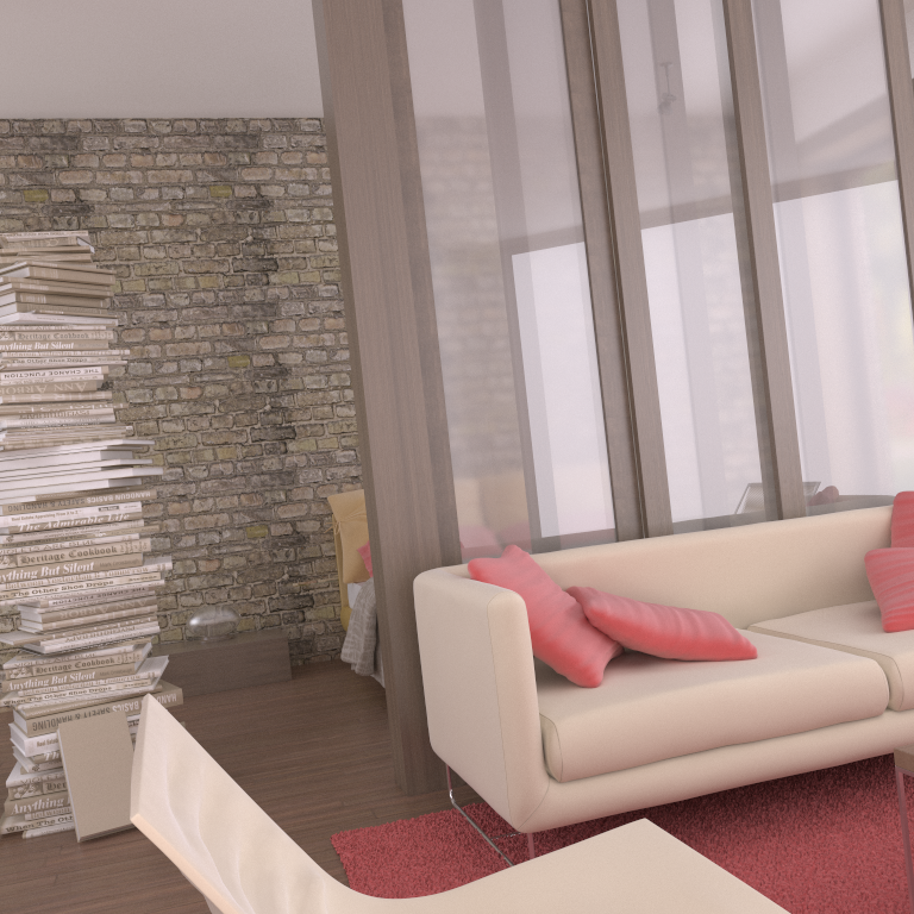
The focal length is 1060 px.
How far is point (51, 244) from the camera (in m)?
3.873
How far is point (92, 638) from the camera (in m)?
3.822
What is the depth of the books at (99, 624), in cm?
385.3
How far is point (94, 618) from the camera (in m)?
3.823
